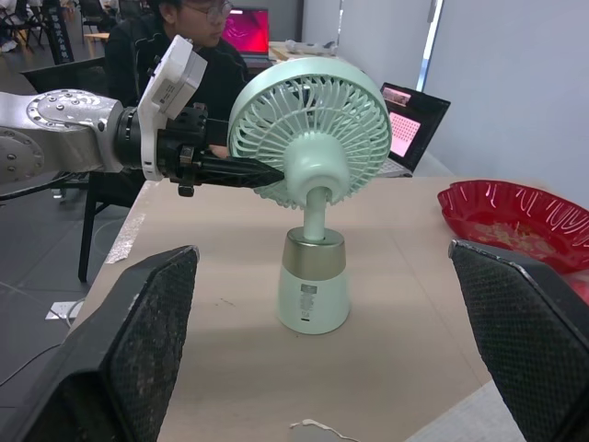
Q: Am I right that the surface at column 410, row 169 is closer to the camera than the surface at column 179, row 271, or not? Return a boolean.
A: false
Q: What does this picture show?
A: A robot arm's gripper reaches toward a small desk fan on a table, with a red dish to the right and a person and laptops in the background.
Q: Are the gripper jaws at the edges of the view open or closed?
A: They are open.
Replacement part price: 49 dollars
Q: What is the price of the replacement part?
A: 49 dollars
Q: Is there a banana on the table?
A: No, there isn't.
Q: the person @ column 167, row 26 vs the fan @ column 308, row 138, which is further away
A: person
